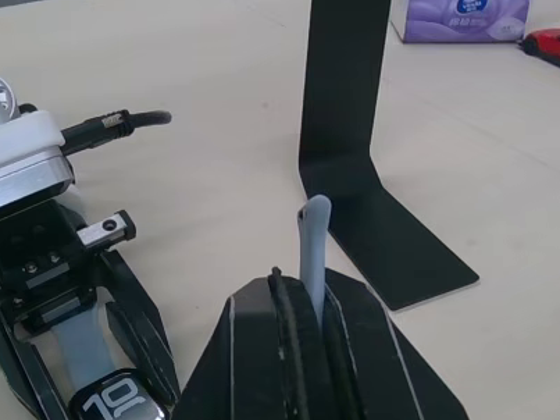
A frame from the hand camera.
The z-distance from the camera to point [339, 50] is 11.8 in.
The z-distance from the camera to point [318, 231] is 3.2 in.
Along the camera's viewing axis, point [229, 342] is 2.8 in out.
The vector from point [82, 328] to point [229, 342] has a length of 8.0 in.
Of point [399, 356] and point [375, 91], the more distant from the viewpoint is point [375, 91].
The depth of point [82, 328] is 9.8 in.
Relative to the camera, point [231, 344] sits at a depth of 2.7 in.
